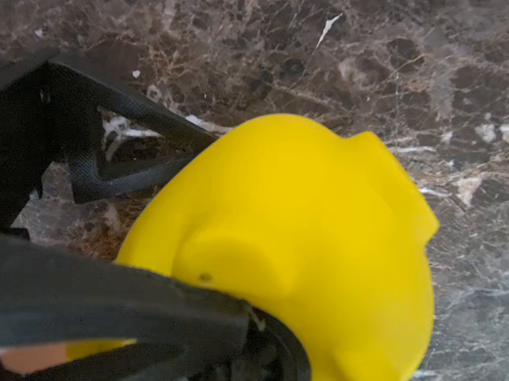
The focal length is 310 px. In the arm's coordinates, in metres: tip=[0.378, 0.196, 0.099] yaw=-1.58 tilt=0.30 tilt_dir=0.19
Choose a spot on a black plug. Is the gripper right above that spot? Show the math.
Black plug: pixel (288, 365)
Going straight down, the gripper lands at: (242, 245)
Offset right in the picture ~ 0.015 m
Offset up in the picture ~ 0.005 m (measured in the arm's xy plane; from this camera angle, the point appears below the landing spot)
Picture right, in the arm's axes = (cos(yaw), sin(yaw)) = (cos(-1.58), sin(-1.58)) = (-0.009, -1.000)
Picture up, in the arm's axes = (-sin(yaw), cos(yaw)) = (1.000, -0.009)
Move = offset right * picture right + offset up * picture up = 0.015 * (-0.009, -1.000) + 0.005 * (1.000, -0.009) = (0.005, -0.015) m
Target = tip + move = (0.378, 0.196) + (0.005, -0.015) = (0.383, 0.181) m
Length of the move = sqrt(0.005**2 + (-0.015)**2) = 0.016 m
Lined up (within 0.02 m)? 0.016 < 0.02, so yes
